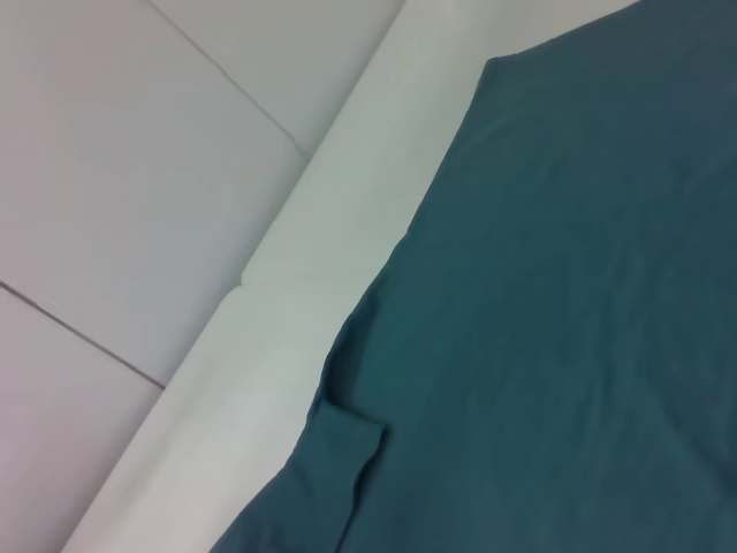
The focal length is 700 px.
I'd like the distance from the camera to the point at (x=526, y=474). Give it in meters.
About 0.40 meters
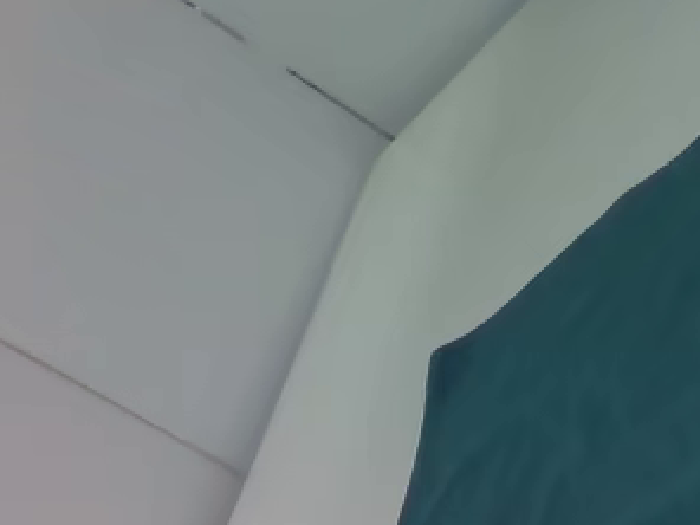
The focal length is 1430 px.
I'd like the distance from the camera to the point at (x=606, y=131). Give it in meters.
About 0.83 meters
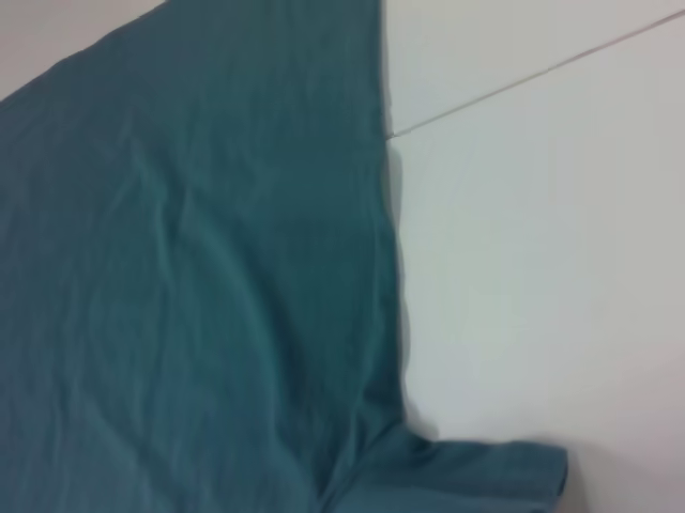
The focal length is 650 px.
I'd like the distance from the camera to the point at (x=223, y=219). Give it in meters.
About 0.43 meters
